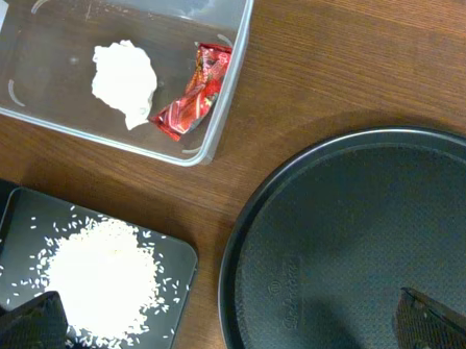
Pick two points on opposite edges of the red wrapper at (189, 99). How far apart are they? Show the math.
Real size ≈ 11.7 cm
Opposite edges: (167, 133), (225, 45)
Size in the image = √((225 - 167)² + (133 - 45)²) = 105 px
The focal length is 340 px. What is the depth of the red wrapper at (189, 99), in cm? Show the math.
Distance from the camera = focal length · real size / size in the image = 340 · 11.7 / 105 = 37.9 cm
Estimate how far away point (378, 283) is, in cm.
36.5
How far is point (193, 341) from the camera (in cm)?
38.7
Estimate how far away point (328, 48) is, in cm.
39.2
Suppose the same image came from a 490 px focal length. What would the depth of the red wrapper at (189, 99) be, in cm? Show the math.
Distance from the camera = focal length · real size / size in the image = 490 · 11.7 / 105 = 54.6 cm
